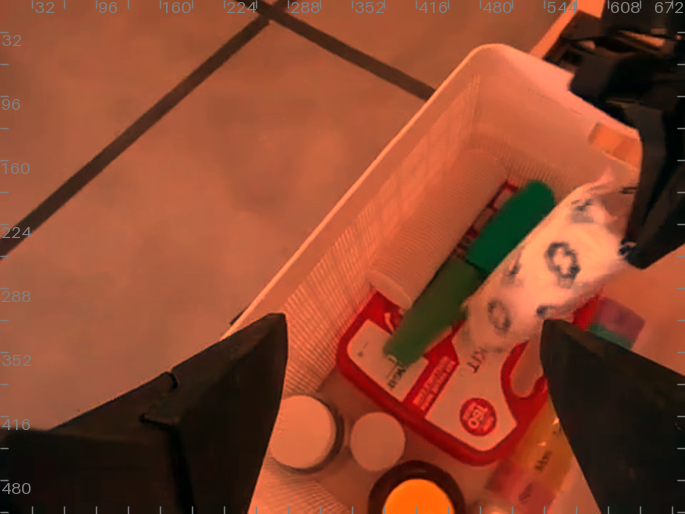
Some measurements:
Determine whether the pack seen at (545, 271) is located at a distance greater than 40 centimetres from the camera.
No.

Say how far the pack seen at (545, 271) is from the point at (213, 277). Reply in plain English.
In the real scene, the pack seen at (545, 271) and the point at (213, 277) are separated by 133.3 centimetres, point to point.

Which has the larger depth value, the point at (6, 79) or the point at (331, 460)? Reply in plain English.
Between the point at (6, 79) and the point at (331, 460), the object deeper in the scene is the point at (6, 79).

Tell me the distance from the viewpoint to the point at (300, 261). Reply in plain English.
The distance between the lens and the point at (300, 261) is 29.4 centimetres.

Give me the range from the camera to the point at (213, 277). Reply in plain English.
The depth of the point at (213, 277) is 149.6 centimetres.

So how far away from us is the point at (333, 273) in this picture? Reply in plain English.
The camera sees the point at (333, 273) at a depth of 33.9 centimetres.

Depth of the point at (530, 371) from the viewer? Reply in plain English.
The depth at the point at (530, 371) is 38.8 centimetres.

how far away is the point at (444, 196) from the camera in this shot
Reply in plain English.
The point at (444, 196) is at a depth of 40.4 centimetres.

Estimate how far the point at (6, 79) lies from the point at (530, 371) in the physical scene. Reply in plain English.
Measured in 3D, the distance from the point at (530, 371) to the point at (6, 79) is 232.7 centimetres.

